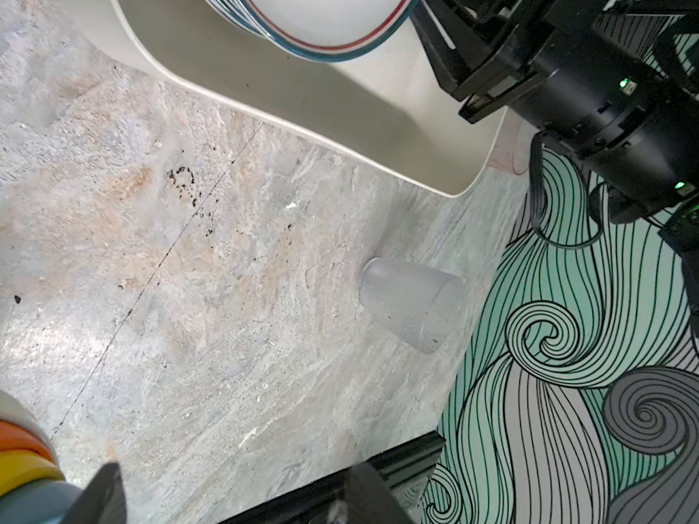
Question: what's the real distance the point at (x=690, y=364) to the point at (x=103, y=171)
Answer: 81.1 cm

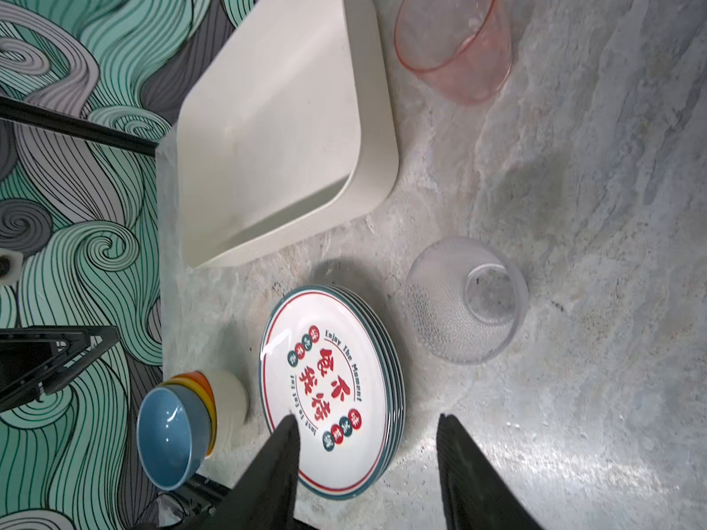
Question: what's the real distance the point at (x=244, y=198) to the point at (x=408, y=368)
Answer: 35.5 cm

